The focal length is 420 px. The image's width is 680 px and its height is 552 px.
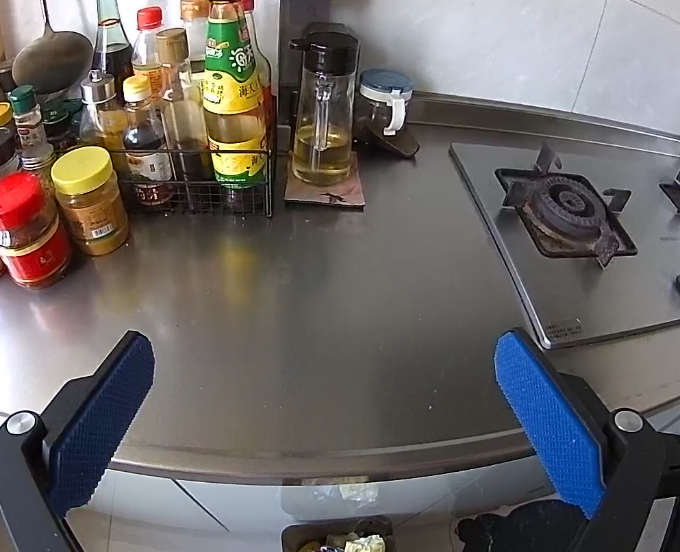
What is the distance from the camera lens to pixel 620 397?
14.35 inches

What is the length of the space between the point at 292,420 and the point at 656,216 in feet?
2.228

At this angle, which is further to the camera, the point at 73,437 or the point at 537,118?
the point at 537,118

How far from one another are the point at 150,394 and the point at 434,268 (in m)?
0.323

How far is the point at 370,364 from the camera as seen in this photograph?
0.380 meters

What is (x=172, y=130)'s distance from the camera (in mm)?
413

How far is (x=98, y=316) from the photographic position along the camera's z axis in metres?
0.374

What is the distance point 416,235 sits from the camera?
504 millimetres

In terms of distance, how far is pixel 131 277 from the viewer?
1.356 ft

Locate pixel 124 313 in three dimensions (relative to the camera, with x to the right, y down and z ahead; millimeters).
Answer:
(-213, 43, 382)

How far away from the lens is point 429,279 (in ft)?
1.504

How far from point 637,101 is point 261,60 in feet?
2.670

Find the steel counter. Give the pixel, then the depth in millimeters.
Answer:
[326,295], 429 millimeters

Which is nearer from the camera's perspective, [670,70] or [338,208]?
[338,208]

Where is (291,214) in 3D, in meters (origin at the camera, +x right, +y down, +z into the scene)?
(-0.059, -0.075, 0.507)

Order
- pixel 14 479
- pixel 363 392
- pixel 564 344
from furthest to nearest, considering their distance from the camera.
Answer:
pixel 564 344
pixel 363 392
pixel 14 479

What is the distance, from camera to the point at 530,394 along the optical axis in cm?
9.5

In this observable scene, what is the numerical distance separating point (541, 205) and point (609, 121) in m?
0.436
